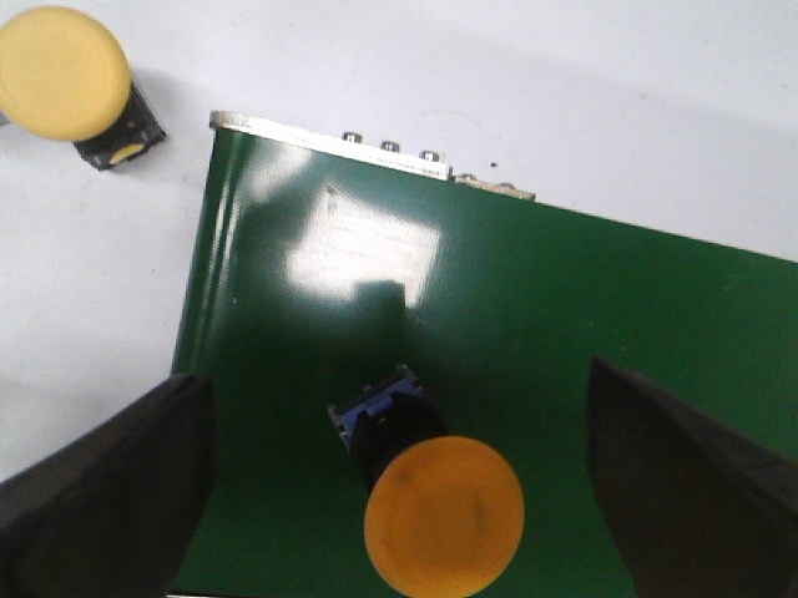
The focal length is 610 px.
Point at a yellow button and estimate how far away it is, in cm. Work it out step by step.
Location: (444, 511)
Endpoints: (365, 517), (523, 517)
Apparent size = 523 − 365 = 158 px
Actual size ≈ 3.6 cm
Distance = focal length × actual size ÷ apparent size = 610 × 3.6 ÷ 158 = 13.9 cm
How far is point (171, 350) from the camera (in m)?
0.263
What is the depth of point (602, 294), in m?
0.226
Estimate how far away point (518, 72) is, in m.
0.286
